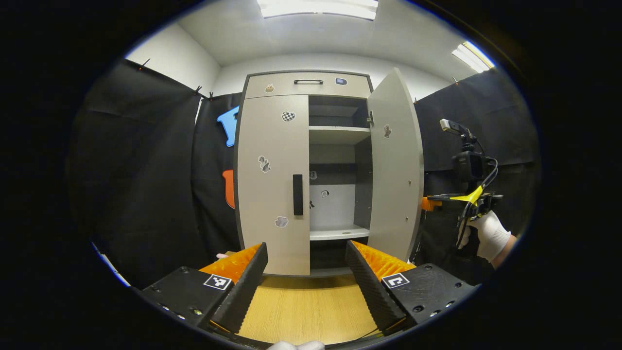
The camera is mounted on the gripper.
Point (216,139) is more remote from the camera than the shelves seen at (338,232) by 35.6cm.
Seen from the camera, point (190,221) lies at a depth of 77.5cm.
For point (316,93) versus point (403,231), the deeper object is point (316,93).
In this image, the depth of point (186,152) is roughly 79.0cm.
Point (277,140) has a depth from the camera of 49.7cm.
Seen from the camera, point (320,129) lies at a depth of 51.5cm.
